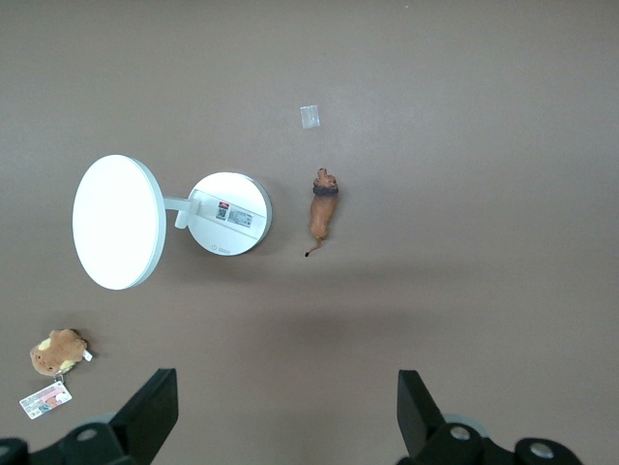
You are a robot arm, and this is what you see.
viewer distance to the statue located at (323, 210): 49 centimeters
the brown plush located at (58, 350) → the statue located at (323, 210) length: 46 centimeters
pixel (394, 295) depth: 55 centimeters
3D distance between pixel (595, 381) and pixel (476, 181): 34 centimeters
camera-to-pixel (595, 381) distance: 55 centimeters
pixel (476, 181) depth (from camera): 52 centimeters
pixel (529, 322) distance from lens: 54 centimeters
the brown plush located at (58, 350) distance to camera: 57 centimeters
